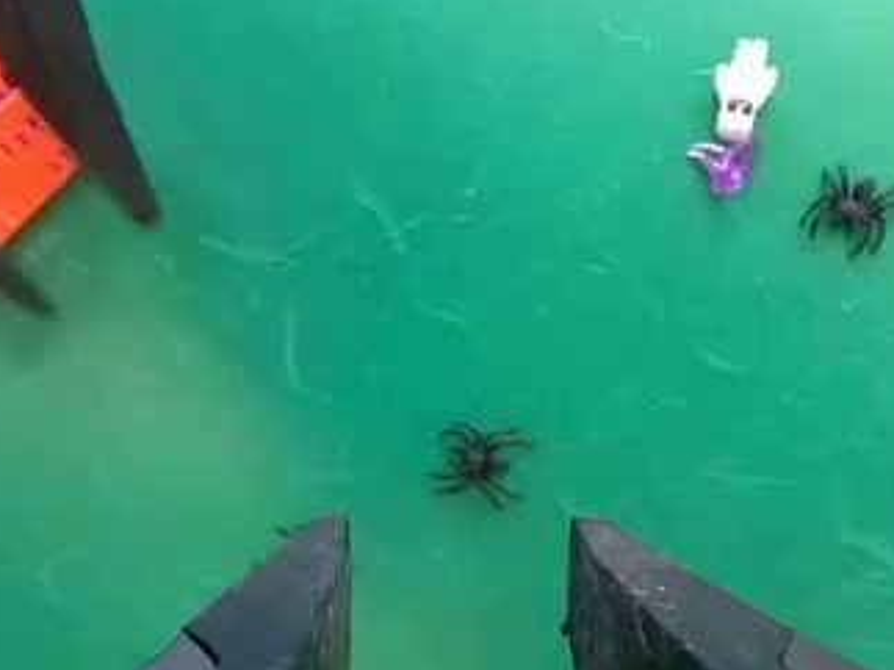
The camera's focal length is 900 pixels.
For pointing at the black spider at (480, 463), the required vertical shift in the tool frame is down.
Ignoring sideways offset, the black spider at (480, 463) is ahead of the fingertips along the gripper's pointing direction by 17.2 cm.
